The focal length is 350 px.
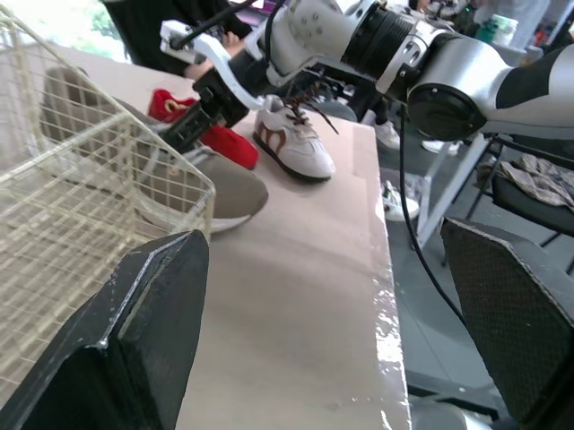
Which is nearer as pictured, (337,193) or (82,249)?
(82,249)

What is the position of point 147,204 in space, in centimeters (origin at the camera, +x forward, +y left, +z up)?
(26.5, 10.8, 0.6)

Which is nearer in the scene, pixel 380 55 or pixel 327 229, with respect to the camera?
pixel 380 55

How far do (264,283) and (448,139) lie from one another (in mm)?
203

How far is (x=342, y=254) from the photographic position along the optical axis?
1.191ft

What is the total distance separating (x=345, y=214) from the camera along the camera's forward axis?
1.390 feet

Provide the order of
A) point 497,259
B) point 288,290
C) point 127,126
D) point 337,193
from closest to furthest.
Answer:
point 497,259
point 127,126
point 288,290
point 337,193

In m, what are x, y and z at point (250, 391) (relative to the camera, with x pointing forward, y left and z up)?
(0.231, 0.026, -0.119)

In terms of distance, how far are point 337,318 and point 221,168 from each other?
0.568 ft

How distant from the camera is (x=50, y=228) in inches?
11.24

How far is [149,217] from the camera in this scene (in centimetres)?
27.2

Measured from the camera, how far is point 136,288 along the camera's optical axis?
0.206 feet

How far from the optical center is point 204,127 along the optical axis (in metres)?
0.34

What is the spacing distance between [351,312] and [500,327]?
0.24 m

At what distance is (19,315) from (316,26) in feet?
1.01

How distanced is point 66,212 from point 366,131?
1.627 ft

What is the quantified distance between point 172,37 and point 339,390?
1.000 feet

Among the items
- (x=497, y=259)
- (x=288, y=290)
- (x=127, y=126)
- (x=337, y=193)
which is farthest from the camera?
(x=337, y=193)

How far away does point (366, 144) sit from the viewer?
0.59 meters

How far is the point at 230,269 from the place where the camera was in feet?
1.03

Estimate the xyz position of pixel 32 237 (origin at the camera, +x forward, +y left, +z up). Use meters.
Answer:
(0.290, 0.216, -0.021)

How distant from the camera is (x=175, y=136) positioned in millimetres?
327
